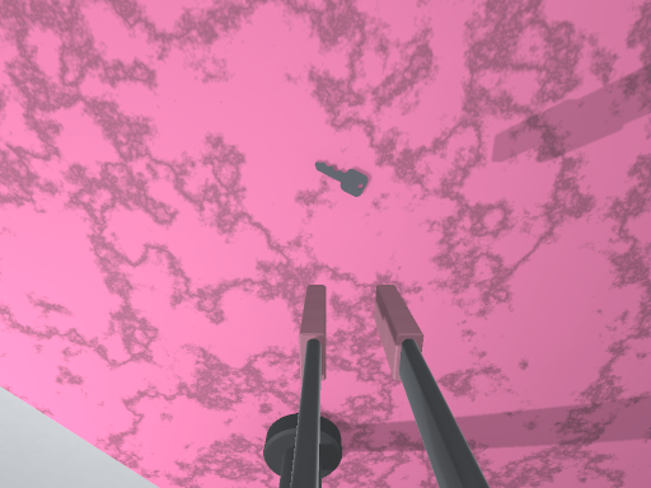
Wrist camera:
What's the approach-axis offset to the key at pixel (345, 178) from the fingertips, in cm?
Roughly 11.4 cm.

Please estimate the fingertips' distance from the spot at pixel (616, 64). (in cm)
roughly 25.5 cm

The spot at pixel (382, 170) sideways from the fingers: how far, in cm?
Close to 3.4 cm to the right.

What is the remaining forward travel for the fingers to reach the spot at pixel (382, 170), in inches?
4.6 in ahead.

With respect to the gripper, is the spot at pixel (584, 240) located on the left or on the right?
It's right for the spot at pixel (584, 240).

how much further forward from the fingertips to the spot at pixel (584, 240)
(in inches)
Roughly 4.8 in ahead of the tips.

